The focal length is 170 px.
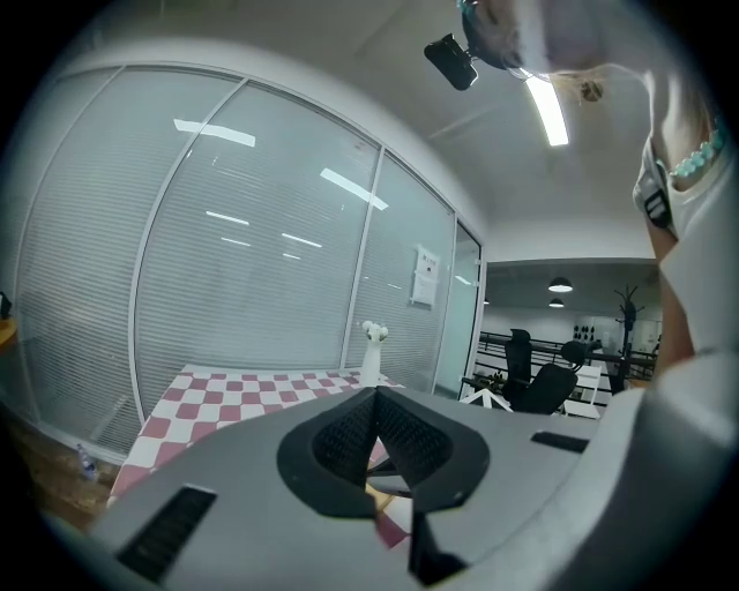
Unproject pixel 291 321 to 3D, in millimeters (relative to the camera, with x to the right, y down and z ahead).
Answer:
(-407, 116, 824)

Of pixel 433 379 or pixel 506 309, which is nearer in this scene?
pixel 433 379

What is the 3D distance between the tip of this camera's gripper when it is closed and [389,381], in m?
0.888

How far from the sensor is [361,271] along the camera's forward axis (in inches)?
41.87

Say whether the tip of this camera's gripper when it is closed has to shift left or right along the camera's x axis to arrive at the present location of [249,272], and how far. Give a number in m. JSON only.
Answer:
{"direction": "left", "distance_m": 0.569}

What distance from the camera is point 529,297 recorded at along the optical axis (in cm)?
373.7

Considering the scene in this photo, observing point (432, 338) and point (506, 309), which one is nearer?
point (432, 338)

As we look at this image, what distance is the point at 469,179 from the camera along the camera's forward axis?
197.9 cm

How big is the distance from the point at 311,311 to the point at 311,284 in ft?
0.457

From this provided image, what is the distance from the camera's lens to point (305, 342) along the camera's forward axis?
0.870m

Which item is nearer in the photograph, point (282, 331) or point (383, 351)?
point (282, 331)

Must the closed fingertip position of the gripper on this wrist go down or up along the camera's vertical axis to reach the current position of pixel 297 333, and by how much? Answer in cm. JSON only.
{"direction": "down", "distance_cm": 12.4}

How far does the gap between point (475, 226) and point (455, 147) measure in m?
1.055

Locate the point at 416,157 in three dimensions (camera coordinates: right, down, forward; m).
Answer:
(0.401, -1.307, 1.333)

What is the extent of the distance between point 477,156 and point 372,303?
2441 millimetres

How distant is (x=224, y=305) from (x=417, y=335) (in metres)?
1.318

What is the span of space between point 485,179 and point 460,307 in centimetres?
196.7

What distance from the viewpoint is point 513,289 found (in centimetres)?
413.2

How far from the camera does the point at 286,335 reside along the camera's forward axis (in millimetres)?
811

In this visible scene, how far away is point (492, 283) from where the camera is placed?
4.703m

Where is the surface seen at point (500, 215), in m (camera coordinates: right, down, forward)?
(1.950, -1.275, 2.172)

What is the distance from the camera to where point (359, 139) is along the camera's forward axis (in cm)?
99.0

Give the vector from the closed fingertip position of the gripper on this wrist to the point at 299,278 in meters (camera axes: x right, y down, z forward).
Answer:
(-0.378, -0.153, 0.731)

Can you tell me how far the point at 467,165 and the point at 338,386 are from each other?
9.181 ft

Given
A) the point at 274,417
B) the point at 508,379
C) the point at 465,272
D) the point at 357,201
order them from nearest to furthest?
the point at 274,417, the point at 357,201, the point at 508,379, the point at 465,272

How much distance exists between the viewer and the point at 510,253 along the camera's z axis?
2014mm

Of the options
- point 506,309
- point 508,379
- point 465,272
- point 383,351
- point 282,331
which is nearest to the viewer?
point 282,331
